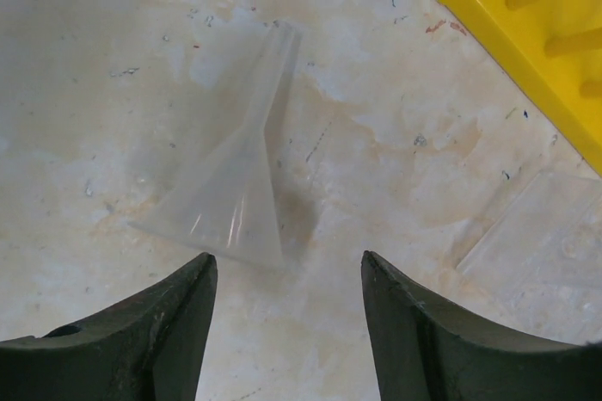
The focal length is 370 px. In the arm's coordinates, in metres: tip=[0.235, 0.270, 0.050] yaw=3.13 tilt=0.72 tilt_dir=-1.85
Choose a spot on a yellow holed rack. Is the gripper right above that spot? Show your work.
Yellow holed rack: pixel (579, 47)
Going straight down, the gripper lands at: (274, 237)
Error right in the picture: about 0.135 m
Error up in the picture: about 0.090 m
Picture right, in the arm's axes = (cos(yaw), sin(yaw)) = (cos(3.13), sin(3.13)) = (-1.000, 0.012)
Picture up, in the arm's axes = (-sin(yaw), cos(yaw)) = (-0.012, -1.000)
Move = error right * picture right + error up * picture up = 0.135 * (-1.000, 0.012) + 0.090 * (-0.012, -1.000) = (-0.136, -0.088) m
New position = tip + move = (0.235, 0.270) + (-0.136, -0.088) = (0.099, 0.182) m
Length of the move = sqrt((-0.136)^2 + (-0.088)^2) = 0.162 m
Lined up (within 0.02 m)? 0.162 >= 0.02, so no
